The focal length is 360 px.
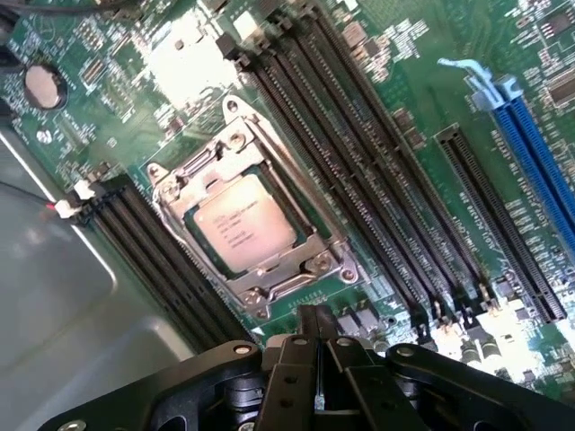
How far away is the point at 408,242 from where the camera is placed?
0.154 metres

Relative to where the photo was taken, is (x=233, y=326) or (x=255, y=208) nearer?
(x=255, y=208)

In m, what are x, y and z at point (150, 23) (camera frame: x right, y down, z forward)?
(-0.060, -0.087, 0.154)

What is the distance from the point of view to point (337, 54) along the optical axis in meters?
0.134

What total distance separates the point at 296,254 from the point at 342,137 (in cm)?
5.8

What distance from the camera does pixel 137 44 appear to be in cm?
16.0

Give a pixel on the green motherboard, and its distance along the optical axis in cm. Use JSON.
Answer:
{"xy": [404, 108], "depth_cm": 13.9}

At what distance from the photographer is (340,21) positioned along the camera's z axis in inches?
5.24

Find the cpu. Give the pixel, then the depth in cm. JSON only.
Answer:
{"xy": [243, 223], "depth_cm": 16.9}

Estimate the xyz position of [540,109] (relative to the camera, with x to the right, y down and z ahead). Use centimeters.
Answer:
(9.2, -4.0, 12.6)

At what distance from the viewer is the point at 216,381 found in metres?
0.094

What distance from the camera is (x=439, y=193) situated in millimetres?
147

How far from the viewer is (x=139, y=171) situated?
0.185 m

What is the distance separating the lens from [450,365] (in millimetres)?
95

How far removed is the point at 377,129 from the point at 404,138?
0.012 m

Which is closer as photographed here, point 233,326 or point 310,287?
point 310,287

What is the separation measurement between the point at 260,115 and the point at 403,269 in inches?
3.68

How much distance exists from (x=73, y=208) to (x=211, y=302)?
0.089 m

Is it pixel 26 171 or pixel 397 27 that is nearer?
pixel 397 27
